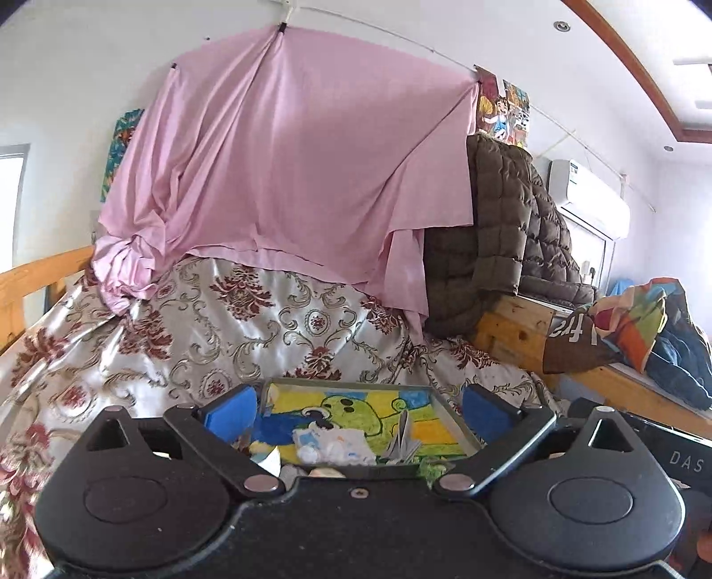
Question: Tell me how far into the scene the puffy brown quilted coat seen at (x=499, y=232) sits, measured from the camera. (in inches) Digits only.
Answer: 33

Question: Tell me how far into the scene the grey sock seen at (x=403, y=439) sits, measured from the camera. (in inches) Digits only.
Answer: 19

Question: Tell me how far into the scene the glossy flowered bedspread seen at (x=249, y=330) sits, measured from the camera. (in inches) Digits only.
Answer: 27

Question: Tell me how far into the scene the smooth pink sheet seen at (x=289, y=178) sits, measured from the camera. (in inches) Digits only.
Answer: 42

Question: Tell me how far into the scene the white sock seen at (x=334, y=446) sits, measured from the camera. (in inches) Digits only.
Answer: 17

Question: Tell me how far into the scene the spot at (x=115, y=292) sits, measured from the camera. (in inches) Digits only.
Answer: 24

